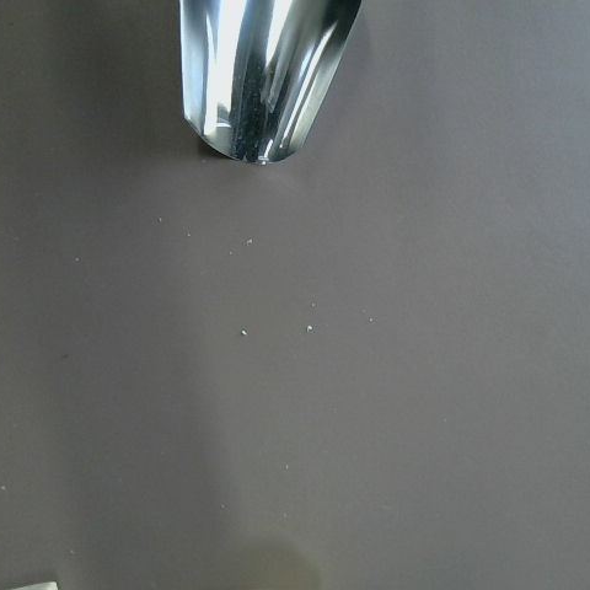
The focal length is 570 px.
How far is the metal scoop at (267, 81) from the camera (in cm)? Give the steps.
True span ≈ 8.0 cm
Endpoints: (182, 81), (331, 81)
Apparent span = 331 − 182 = 149 px
Depth = focal length × true span ÷ apparent span = 570 × 8.0 ÷ 149 = 30.6 cm
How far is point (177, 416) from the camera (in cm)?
34.6
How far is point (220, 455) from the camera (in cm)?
35.0
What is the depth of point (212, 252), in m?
0.34
